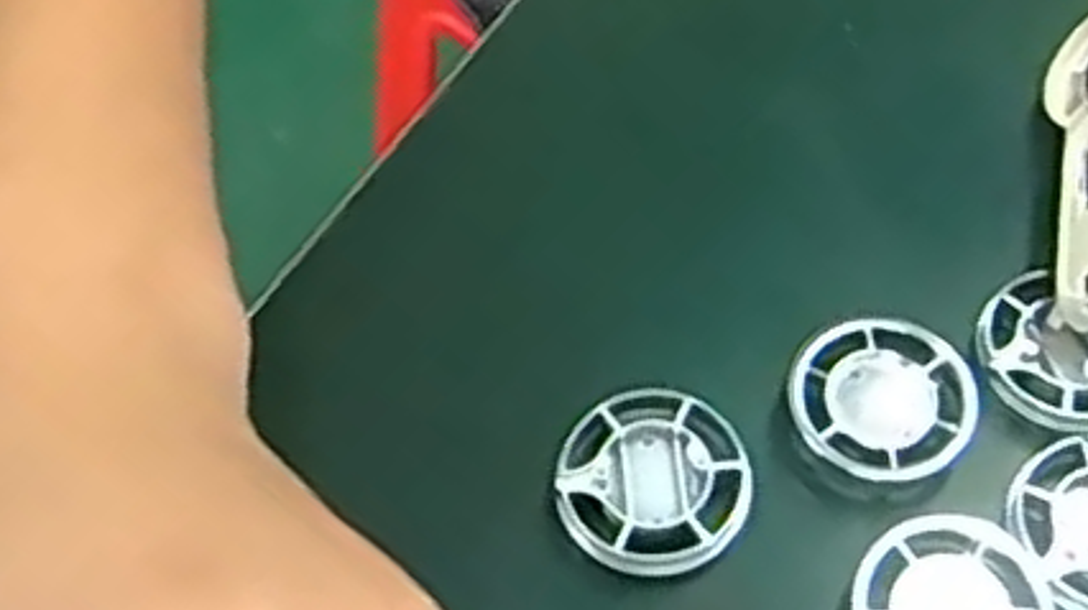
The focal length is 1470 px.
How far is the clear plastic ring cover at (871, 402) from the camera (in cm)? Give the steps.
Endpoints: (786, 404), (980, 404)
Real size ≈ 4.1 cm
Size in the image = 980 - 786 = 194 px
Depth = focal length × real size / size in the image = 1470 × 4.1 / 194 = 31.1 cm
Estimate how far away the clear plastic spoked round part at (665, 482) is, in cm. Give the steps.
Endpoints: (552, 482), (754, 484)
Real size ≈ 4.1 cm
Size in the image = √((754 - 552)² + (484 - 482)²) = 202 px
Depth = focal length × real size / size in the image = 1470 × 4.1 / 202 = 29.8 cm
